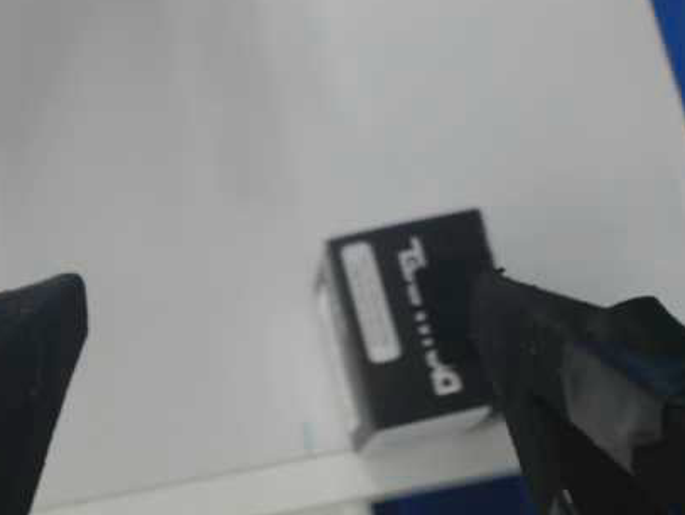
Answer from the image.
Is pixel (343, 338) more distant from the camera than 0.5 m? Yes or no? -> No.
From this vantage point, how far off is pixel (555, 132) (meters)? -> About 0.396 m.
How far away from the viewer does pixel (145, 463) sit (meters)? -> About 0.350 m.
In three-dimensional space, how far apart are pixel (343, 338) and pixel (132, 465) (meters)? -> About 0.085 m.
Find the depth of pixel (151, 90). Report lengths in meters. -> About 0.388 m.
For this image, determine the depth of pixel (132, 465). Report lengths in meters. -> About 0.350 m.
